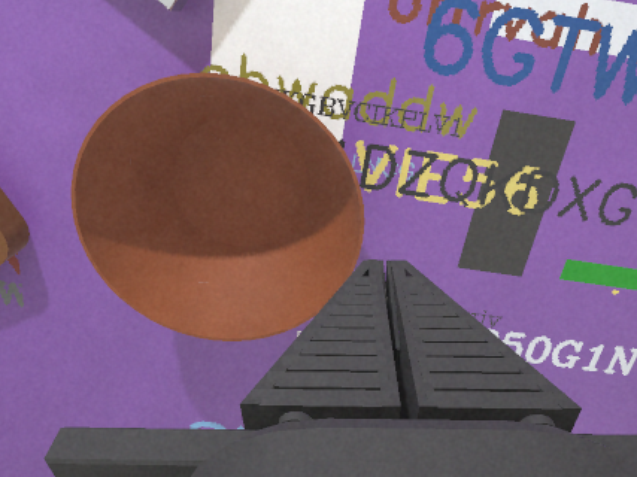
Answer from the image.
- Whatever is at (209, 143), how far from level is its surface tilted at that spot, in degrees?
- 0 deg
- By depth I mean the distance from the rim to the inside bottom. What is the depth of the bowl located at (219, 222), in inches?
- 1.5 inches
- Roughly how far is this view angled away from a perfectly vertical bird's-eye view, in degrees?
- 26 deg
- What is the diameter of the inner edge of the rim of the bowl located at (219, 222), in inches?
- 3.9 inches
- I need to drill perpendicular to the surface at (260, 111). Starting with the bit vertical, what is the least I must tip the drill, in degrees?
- 56 deg
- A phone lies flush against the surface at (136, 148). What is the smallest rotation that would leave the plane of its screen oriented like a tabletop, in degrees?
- 59 deg
